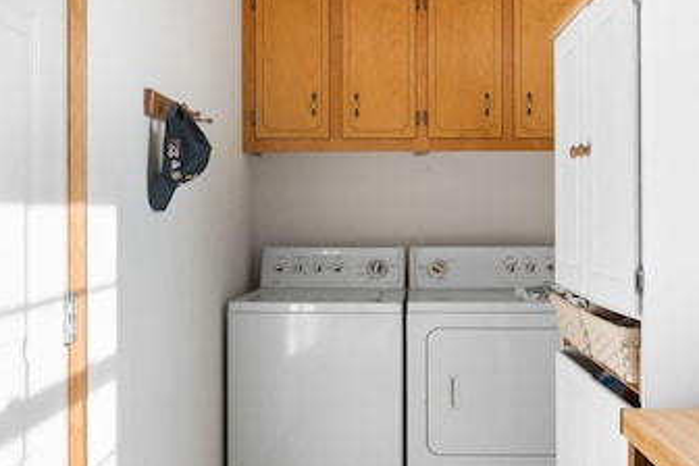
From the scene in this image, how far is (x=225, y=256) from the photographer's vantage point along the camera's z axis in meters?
3.06

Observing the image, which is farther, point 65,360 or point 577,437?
point 577,437

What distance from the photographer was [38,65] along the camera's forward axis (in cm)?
146

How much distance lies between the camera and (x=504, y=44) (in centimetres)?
330

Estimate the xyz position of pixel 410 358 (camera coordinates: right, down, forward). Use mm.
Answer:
(261, 528, 2948)

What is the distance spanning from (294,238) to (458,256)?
85 cm

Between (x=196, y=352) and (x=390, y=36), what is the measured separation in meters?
1.71

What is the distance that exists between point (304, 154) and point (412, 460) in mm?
1611

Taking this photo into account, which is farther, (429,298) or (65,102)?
(429,298)

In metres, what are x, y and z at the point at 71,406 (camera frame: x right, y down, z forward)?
(-0.60, 0.38, 1.59)

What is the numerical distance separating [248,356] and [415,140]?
1251 millimetres

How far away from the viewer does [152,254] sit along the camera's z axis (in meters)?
2.10

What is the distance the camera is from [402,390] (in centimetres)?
297

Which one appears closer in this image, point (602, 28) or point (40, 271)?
point (40, 271)

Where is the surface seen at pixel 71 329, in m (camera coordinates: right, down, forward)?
(-0.60, 0.21, 1.58)

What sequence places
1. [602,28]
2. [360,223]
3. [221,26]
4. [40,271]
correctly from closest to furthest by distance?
[40,271] → [602,28] → [221,26] → [360,223]

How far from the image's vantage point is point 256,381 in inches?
119

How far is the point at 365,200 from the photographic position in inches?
144

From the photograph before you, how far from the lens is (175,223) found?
233 centimetres

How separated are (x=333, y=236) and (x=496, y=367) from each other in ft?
3.78

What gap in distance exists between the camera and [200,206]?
2.63m

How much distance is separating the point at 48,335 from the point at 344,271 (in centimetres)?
210

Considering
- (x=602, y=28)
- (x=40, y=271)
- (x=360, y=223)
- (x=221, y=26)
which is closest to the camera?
(x=40, y=271)
